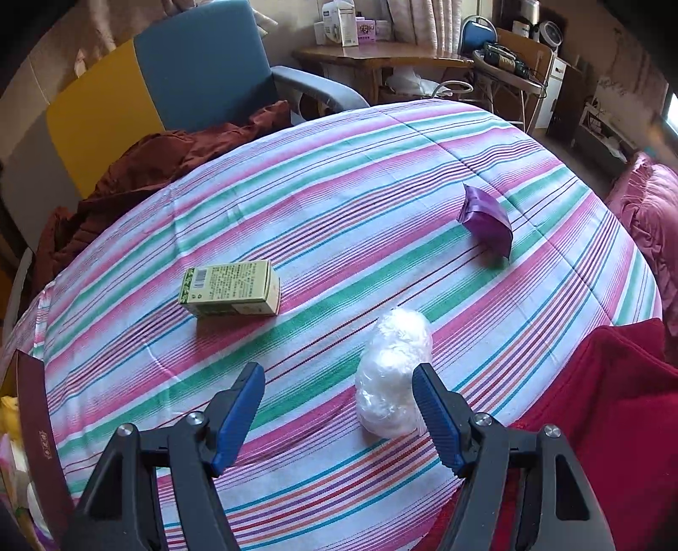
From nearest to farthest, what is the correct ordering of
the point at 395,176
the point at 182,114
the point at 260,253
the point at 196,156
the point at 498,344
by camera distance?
the point at 498,344 → the point at 260,253 → the point at 395,176 → the point at 196,156 → the point at 182,114

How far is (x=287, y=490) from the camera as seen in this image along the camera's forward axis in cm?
12.7

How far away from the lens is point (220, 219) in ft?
0.79

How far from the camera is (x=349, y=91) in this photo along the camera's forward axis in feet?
1.38

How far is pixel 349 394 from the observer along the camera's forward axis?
155 millimetres

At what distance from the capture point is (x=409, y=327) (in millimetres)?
138

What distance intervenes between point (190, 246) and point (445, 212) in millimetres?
250

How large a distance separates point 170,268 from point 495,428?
0.28 meters

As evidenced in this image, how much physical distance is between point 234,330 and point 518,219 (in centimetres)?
28.4

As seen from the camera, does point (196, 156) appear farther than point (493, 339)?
Yes

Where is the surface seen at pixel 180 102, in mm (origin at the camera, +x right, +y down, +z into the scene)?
(-473, -585, 509)

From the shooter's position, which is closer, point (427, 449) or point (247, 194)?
point (427, 449)

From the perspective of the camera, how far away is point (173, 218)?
0.829 feet

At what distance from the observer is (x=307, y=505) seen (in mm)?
121

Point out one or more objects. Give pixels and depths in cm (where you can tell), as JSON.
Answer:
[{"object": "striped bedspread", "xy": [339, 178], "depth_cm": 25.2}, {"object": "green carton", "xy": [231, 288], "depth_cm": 16.5}, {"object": "purple packet", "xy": [487, 218], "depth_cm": 17.8}, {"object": "red blanket", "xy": [593, 402]}, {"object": "wooden desk", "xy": [381, 57]}]

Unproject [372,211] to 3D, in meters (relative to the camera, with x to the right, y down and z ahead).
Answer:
(0.031, -0.077, 0.226)

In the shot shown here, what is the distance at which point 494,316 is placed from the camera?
0.555 ft

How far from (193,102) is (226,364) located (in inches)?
31.95
